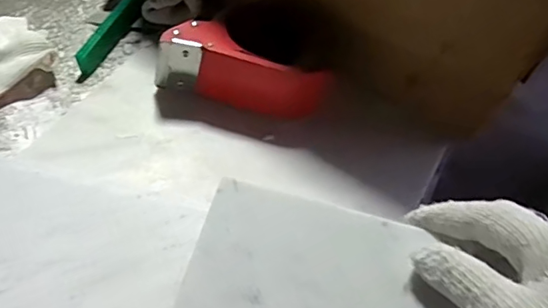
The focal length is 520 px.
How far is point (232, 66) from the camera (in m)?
0.45
